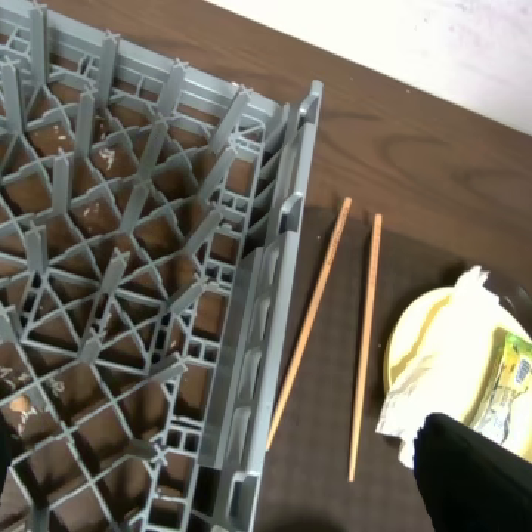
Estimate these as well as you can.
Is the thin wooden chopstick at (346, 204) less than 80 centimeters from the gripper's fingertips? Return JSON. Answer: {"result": true}
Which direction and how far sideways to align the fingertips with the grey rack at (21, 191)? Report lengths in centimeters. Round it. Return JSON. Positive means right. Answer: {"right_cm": -15}
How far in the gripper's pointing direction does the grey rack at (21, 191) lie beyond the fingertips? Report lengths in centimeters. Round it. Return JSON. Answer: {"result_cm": 29}
